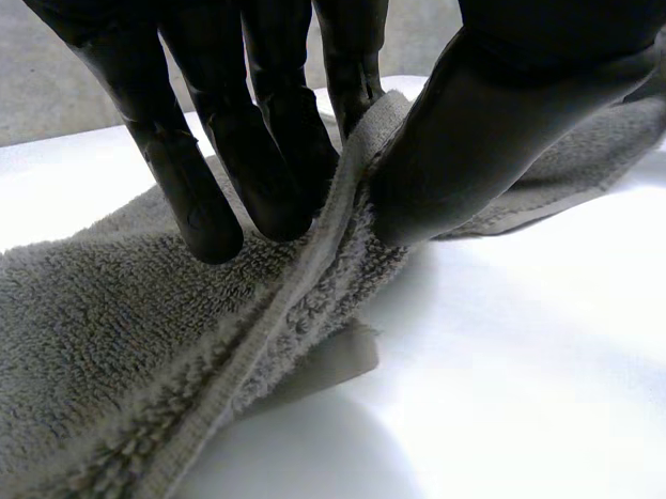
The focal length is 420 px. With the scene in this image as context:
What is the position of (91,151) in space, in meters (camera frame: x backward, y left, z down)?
(-0.535, 0.308, -0.126)

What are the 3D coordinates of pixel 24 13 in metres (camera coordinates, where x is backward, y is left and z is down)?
(-0.531, 0.389, -0.298)

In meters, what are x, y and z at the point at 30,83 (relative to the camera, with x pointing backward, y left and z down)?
(-0.558, 0.402, -0.221)

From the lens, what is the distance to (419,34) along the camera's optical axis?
0.997m

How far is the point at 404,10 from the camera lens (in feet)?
3.079

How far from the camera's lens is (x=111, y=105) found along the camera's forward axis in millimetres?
630

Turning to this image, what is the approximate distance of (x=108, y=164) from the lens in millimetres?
493

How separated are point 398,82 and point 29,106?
2.182 feet

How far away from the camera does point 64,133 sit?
60.2cm

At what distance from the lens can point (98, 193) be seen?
416mm

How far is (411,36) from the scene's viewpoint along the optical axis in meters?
0.981

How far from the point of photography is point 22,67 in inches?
21.56

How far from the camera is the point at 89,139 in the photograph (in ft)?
1.913
